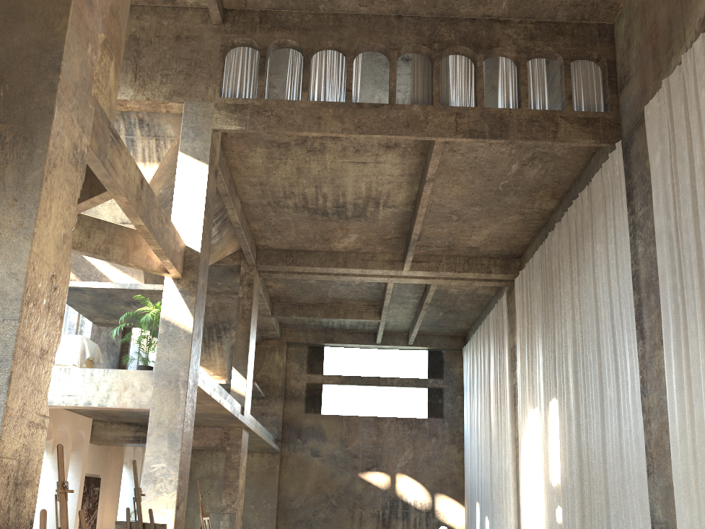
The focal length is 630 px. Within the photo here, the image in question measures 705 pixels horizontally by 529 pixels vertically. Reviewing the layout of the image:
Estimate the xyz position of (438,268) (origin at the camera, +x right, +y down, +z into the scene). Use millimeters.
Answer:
(2636, 149, 19651)

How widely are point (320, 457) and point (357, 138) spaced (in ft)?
54.8

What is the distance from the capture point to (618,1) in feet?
43.6

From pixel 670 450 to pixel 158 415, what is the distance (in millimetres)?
8488

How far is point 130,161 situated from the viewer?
8980mm

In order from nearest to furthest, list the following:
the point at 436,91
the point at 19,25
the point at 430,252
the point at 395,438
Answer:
the point at 19,25
the point at 436,91
the point at 430,252
the point at 395,438

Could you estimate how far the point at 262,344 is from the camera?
28068 millimetres

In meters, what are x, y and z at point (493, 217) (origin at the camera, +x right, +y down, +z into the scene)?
(3.75, -1.22, 17.26)

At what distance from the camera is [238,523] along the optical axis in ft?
56.5

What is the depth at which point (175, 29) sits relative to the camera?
537 inches

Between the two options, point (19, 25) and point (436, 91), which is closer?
point (19, 25)

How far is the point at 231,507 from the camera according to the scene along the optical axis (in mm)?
16970

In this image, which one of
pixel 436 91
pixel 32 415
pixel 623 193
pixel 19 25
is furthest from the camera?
pixel 436 91

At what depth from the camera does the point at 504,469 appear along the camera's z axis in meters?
19.1

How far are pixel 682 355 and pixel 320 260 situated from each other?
11925 millimetres

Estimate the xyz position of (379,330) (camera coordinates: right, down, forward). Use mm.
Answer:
(1101, 2738, 26068)

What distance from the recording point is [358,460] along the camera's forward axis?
2655cm

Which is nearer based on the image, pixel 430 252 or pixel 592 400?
pixel 592 400

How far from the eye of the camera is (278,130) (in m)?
12.8

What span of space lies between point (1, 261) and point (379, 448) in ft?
78.6

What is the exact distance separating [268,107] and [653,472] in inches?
383

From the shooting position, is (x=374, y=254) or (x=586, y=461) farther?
(x=374, y=254)

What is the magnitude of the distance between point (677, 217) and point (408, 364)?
47.6 metres
